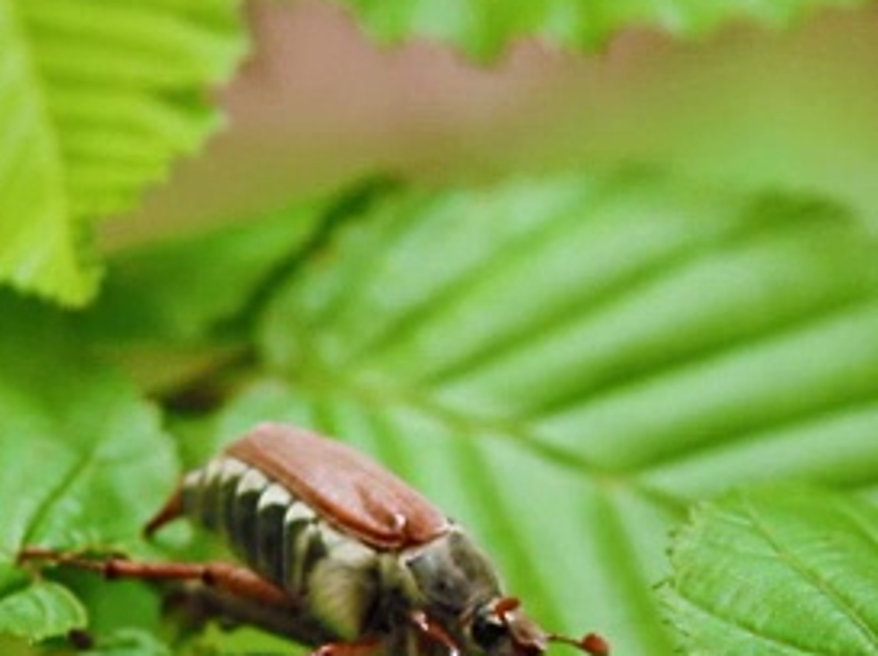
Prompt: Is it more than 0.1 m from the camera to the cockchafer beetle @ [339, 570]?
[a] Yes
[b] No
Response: [a]

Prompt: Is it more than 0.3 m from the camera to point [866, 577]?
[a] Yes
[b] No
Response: [b]

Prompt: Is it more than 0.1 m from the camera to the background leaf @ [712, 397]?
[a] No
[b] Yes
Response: [b]

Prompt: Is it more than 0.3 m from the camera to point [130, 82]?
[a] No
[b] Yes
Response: [a]

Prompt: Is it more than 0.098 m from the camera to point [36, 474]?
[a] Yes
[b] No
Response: [a]

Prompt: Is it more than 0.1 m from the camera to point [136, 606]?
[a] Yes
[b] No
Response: [a]

